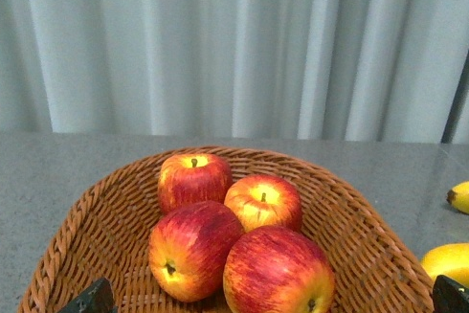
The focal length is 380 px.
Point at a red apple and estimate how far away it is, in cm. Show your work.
Pixel: (193, 177)
Edges: (158, 186), (231, 172)
Span in pixels = sqrt((231 - 158)^2 + (186 - 172)^2) = 74 px
Physical span: about 6.6 cm
Distance from the camera = focal length * physical span / span in pixels = 380 * 6.6 / 74 = 33.9 cm
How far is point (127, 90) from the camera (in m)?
0.634
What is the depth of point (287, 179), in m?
0.384
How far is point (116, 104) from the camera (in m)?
0.652
